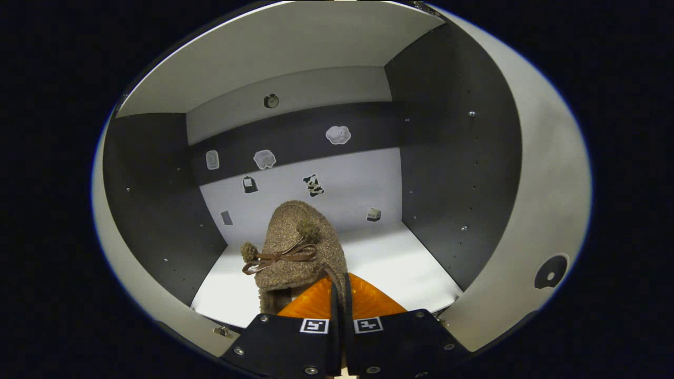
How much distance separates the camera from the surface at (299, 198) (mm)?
Somewhere near 373 millimetres.
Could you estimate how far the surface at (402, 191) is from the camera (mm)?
Depth: 392 millimetres.
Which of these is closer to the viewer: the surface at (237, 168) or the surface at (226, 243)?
The surface at (237, 168), by the look of it.
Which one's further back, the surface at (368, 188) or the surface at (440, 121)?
The surface at (368, 188) lies farther out.
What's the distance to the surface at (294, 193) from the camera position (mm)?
I'd estimate 367 millimetres.
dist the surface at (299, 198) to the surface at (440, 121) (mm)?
Close to 324 millimetres.
